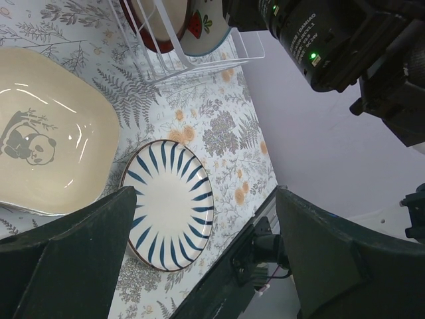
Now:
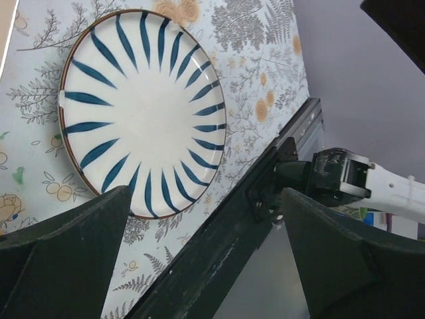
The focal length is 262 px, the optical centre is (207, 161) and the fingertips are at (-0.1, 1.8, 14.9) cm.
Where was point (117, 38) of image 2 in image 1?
[148, 155]
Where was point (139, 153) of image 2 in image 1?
[157, 225]
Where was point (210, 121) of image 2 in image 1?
[202, 204]
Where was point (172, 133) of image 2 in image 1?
[178, 212]
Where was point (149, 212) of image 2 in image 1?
[162, 267]
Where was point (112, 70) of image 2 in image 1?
[145, 174]
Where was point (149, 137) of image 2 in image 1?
[163, 215]
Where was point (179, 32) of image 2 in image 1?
[183, 149]
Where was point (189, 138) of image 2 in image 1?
[188, 216]
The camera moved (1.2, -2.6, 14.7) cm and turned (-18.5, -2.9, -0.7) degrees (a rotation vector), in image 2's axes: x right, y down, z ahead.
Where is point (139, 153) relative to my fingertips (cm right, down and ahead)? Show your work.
In image 1: (157, 225)
Lens distortion: small
Corrected for the turn = (157, 225) rotated by (18.5, 2.9, 0.7) degrees = (172, 138)
Parallax in x = 172 − 139 = 33 px
Pixels from centre = 172 − 207 = -35 px
Depth = (focal length × move right − pixels from centre × move ahead) ÷ parallax = (262 × 1.2 − (-35) × 14.7) ÷ 33 = (314.4 − (-514.5)) ÷ 33 = 828.9 ÷ 33 = 25.1 cm
Right of the camera = (x − centre x) × depth ÷ focal length = (139 − 207) × 25.1 ÷ 262 = -6.5 cm
Down from the camera = (y − centre y) × depth ÷ focal length = (153 − 161) × 25.1 ÷ 262 = -0.8 cm
Offset = (right, down, depth) − fingertips = (-6.5, -0.8, 25.1) − (-0.1, 1.8, 14.9) = (-6.4, -2.6, 10.2) cm
Between the fingers? no
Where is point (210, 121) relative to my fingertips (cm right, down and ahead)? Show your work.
In image 1: (202, 204)
Lens distortion: small
Corrected for the turn = (202, 204) rotated by (18.5, 2.9, 0.7) degrees = (215, 119)
Parallax in x = 215 − 210 = 5 px, too small to triangulate
Estimated depth ≈ 33.2 cm
Right of the camera = (x − centre x) × depth ÷ focal length = (210 − 207) × 33.2 ÷ 262 = 0.4 cm
Down from the camera = (y − centre y) × depth ÷ focal length = (121 − 161) × 33.2 ÷ 262 = -5.1 cm
Offset = (right, down, depth) − fingertips = (0.4, -5.1, 33.2) − (-0.1, 1.8, 14.9) = (0.5, -6.9, 18.3) cm
Between the fingers? no
